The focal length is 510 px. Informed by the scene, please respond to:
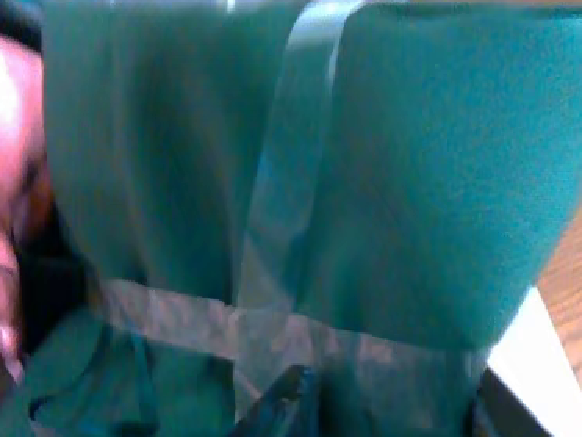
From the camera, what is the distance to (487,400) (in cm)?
6.8

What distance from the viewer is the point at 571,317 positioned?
0.348 m

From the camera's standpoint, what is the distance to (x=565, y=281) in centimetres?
35.2

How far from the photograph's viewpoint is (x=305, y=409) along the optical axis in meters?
0.085

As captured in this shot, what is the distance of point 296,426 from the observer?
0.079 meters
